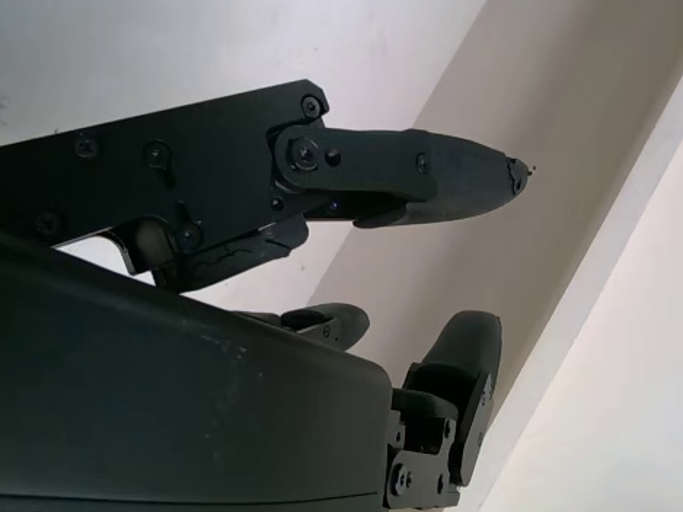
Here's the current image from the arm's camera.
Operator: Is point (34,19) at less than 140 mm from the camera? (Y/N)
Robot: N
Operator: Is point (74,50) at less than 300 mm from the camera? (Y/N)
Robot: Y
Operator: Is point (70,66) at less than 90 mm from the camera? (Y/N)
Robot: N
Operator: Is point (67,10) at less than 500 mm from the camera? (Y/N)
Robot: Y
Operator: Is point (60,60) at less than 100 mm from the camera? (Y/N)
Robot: N
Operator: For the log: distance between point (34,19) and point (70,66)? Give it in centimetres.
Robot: Around 2.2 cm, point to point.
